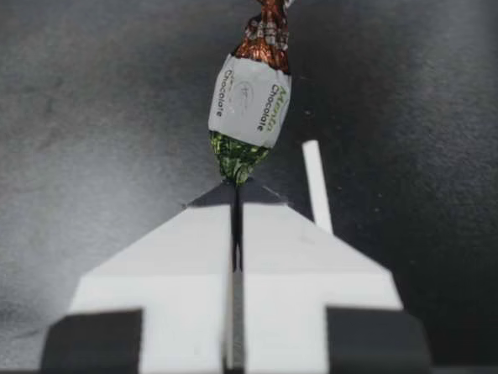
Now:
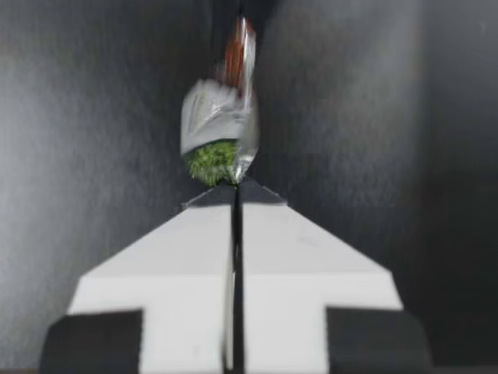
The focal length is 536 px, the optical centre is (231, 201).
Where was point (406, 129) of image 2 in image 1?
[495, 102]
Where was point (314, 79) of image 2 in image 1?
[380, 79]
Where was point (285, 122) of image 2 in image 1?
[360, 129]
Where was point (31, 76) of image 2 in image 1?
[114, 152]
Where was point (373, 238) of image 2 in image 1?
[486, 226]
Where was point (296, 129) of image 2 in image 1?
[372, 133]
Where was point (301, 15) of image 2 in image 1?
[352, 21]
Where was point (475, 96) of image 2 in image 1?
out of view
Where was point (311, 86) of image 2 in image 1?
[379, 86]
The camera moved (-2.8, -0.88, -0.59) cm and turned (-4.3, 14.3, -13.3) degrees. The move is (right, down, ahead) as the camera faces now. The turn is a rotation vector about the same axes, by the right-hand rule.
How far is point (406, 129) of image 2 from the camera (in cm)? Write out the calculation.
In image 1: (495, 102)
Lens distortion: small
Without the rotation = (495, 102) rotated by (4.3, -14.3, 13.3) degrees = (366, 115)
Disparity in x = 366 − 406 = -40 px
Pixels from centre = 366 − 231 = 135 px
Depth = (focal length × move right − pixels from centre × move ahead) ÷ disparity = (536 × (-2.8) − 135 × (-0.59)) ÷ (-40) = (-1500.8 − (-79.65)) ÷ (-40) = -1421.15 ÷ (-40) = 35.5 cm
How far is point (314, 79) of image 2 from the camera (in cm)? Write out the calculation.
In image 1: (380, 79)
Lens distortion: small
Without the rotation = (380, 79) rotated by (4.3, -14.3, 13.3) degrees = (273, 64)
Disparity in x = 273 − 314 = -41 px
Pixels from centre = 273 − 231 = 42 px
Depth = (focal length × move right − pixels from centre × move ahead) ÷ disparity = (536 × (-2.8) − 42 × (-0.59)) ÷ (-41) = (-1500.8 − (-24.78)) ÷ (-41) = -1476.02 ÷ (-41) = 36.0 cm
